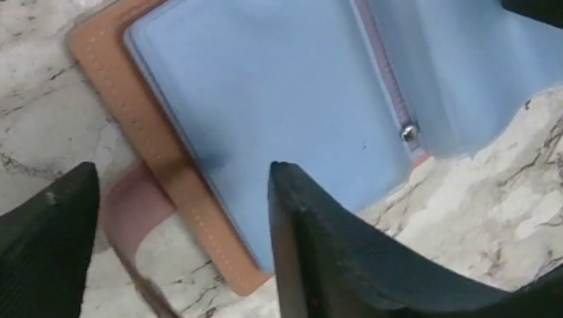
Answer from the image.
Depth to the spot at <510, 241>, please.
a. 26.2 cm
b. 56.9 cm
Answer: a
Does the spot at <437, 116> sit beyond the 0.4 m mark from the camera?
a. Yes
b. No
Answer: b
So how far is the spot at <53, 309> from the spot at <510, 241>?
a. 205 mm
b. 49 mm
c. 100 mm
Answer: a
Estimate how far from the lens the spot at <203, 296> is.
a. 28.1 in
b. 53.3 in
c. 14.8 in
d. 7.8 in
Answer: d
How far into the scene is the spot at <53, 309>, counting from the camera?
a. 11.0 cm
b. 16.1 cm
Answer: a
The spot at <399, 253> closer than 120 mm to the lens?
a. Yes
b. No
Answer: a
